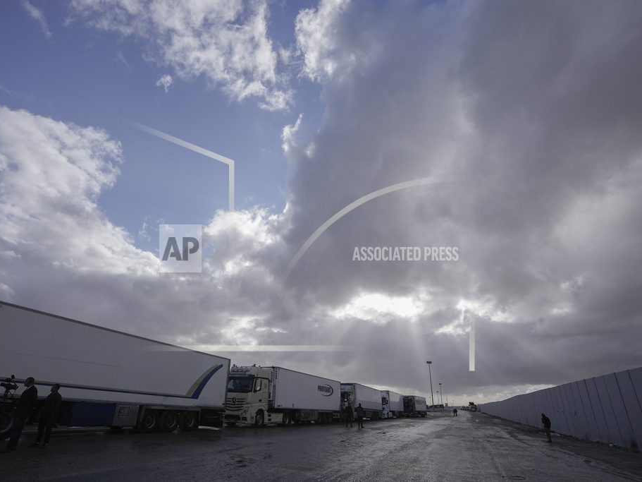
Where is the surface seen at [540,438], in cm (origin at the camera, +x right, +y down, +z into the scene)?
(1413, 1278, 2438)

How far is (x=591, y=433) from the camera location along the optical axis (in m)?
21.9

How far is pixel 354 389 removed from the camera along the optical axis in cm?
4132

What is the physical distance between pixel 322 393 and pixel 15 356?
2698 centimetres

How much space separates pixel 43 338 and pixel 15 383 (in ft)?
5.77

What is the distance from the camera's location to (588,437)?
22.4 metres

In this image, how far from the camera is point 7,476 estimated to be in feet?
21.7

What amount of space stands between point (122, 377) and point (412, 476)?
1225 cm

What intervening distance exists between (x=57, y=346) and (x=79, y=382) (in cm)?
166

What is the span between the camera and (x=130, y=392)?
1548 centimetres

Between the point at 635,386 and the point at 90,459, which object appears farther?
the point at 635,386

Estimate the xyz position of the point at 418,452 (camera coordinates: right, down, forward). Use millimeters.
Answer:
(3571, 7801, 13786)

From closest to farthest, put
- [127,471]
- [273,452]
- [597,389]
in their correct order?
[127,471] < [273,452] < [597,389]

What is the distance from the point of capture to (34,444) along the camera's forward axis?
1032 cm

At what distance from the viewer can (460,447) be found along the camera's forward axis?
638 inches

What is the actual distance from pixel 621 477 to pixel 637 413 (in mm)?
8536

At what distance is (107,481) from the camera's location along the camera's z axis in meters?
6.70

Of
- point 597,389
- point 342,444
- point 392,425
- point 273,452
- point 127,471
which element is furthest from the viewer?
point 392,425

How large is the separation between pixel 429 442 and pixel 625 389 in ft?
30.4

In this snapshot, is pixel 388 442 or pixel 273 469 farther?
pixel 388 442

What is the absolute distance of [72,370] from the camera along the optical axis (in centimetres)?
1333

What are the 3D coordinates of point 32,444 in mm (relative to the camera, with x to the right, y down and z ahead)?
(-8316, 5872, 10367)
